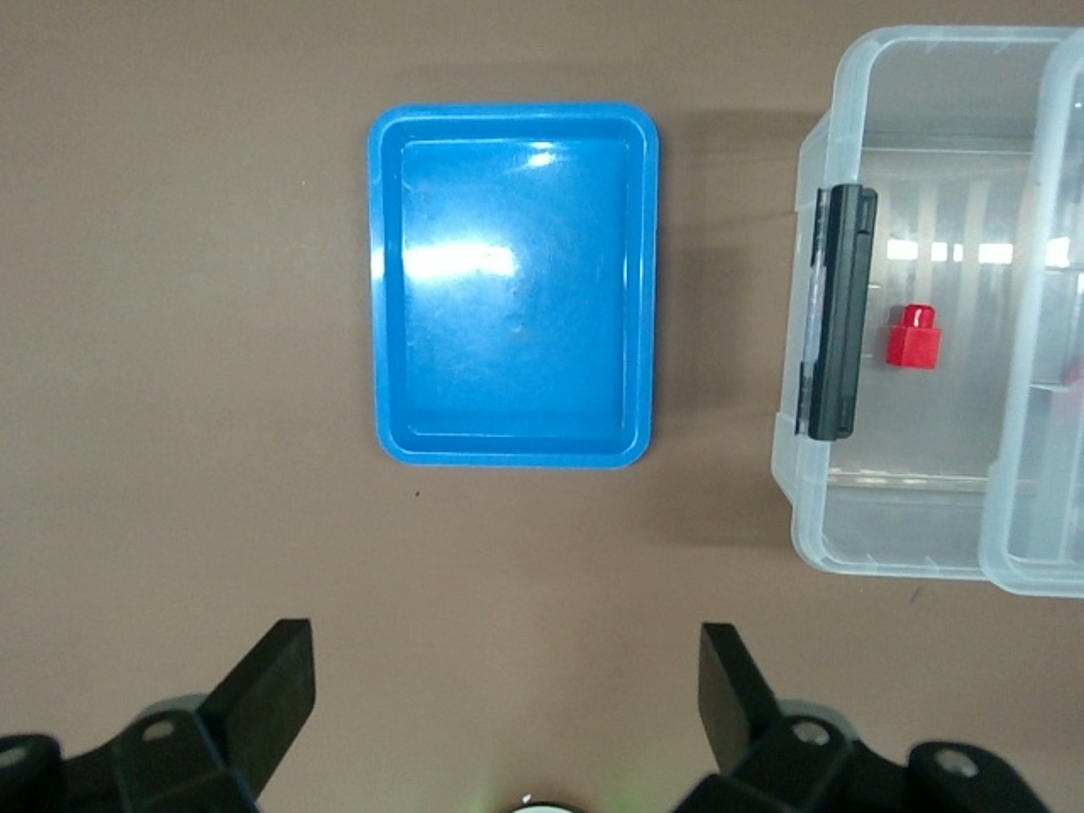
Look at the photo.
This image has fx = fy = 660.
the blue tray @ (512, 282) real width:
26.4cm
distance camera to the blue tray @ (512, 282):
63.3cm
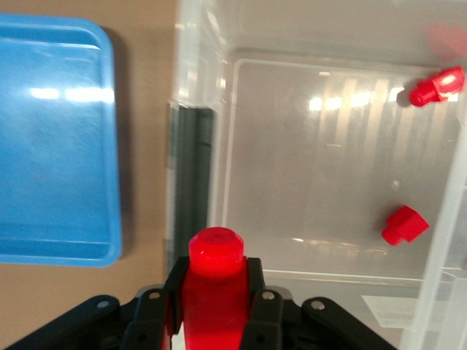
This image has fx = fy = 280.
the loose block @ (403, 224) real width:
5.8cm
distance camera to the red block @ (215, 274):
12.7cm
